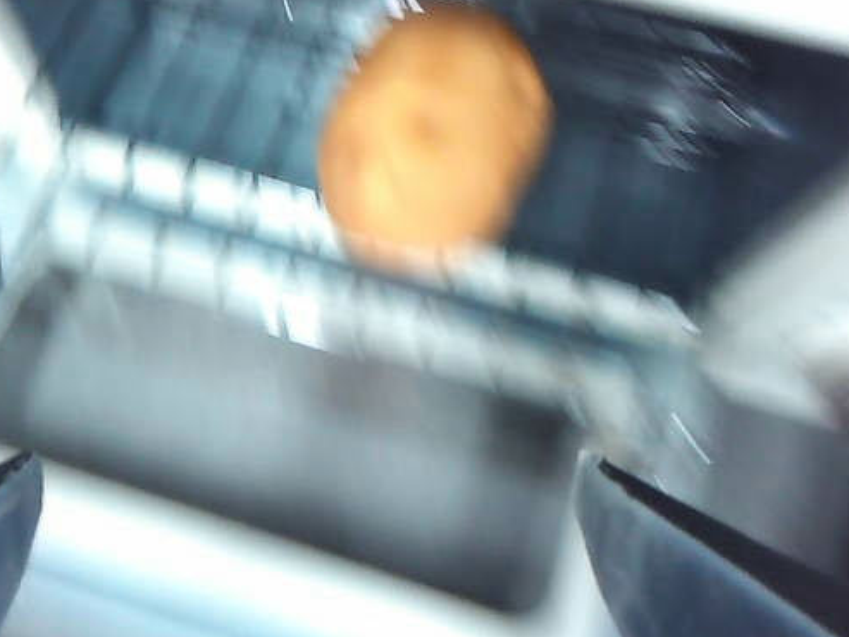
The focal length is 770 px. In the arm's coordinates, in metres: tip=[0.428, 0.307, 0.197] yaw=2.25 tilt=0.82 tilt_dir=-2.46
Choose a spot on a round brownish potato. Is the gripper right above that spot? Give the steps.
Round brownish potato: at (434, 135)
Going straight down, the gripper lands at: (315, 593)
Error right in the picture ≈ 0.029 m
Error up in the picture ≈ 0.101 m
Picture right, in the arm's axes = (cos(yaw), sin(yaw)) = (cos(2.25), sin(2.25)) = (-0.628, 0.778)
Picture up, in the arm's axes = (-sin(yaw), cos(yaw)) = (-0.778, -0.628)
Move = error right · picture right + error up · picture up = 0.029 · (-0.628, 0.778) + 0.101 · (-0.778, -0.628) = (-0.097, -0.041) m
Goal = tip + move = (0.428, 0.307) + (-0.097, -0.041) = (0.331, 0.266) m
Distance to move = √((-0.097)² + (-0.041)²) = 0.105 m
Lined up (within 0.02 m)? 0.105 ≥ 0.02, so no
